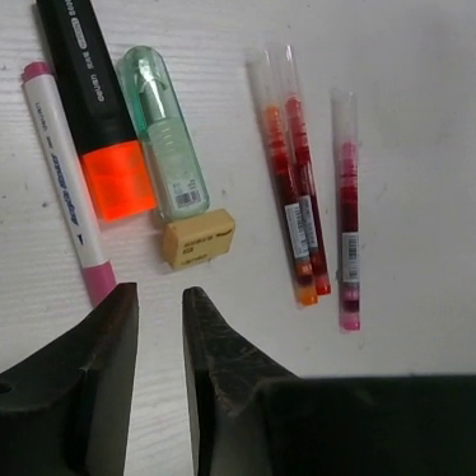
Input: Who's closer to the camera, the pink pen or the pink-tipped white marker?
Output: the pink-tipped white marker
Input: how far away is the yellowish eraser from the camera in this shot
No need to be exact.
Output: 9 inches
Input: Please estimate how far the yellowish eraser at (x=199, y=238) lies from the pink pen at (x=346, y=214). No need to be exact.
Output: 4 inches
